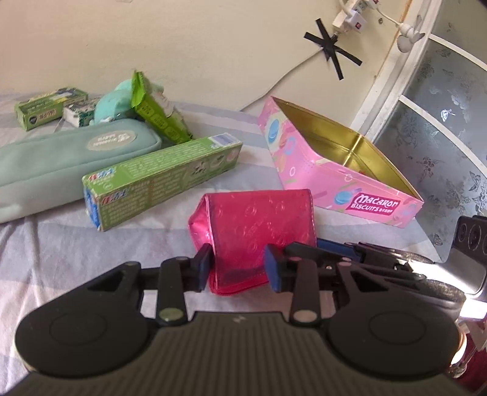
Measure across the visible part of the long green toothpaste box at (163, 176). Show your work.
Physical span ≈ 4.8 cm
Edge pixels: (155, 151), (171, 197)
Span in pixels = √((171 − 155)² + (197 − 151)²) = 49 px
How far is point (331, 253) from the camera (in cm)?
15.5
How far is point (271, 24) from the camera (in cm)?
39.3
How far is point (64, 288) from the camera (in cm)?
11.7
